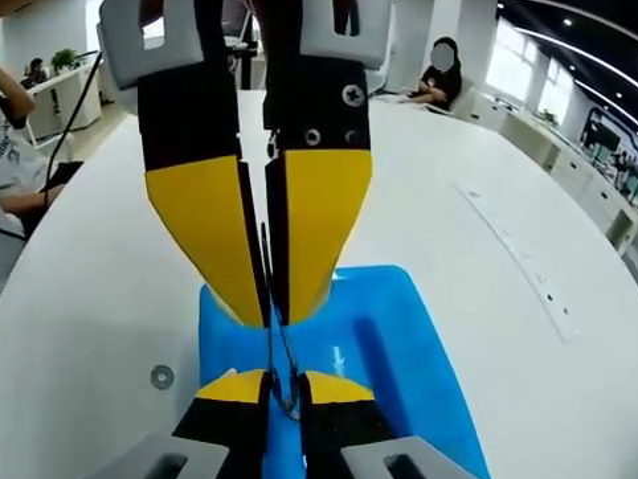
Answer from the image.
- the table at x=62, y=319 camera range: 142 mm
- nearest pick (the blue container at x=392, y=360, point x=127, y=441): point x=127, y=441
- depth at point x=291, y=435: 129 mm
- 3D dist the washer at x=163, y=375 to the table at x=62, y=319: 103 mm
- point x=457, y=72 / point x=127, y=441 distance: 2439 mm
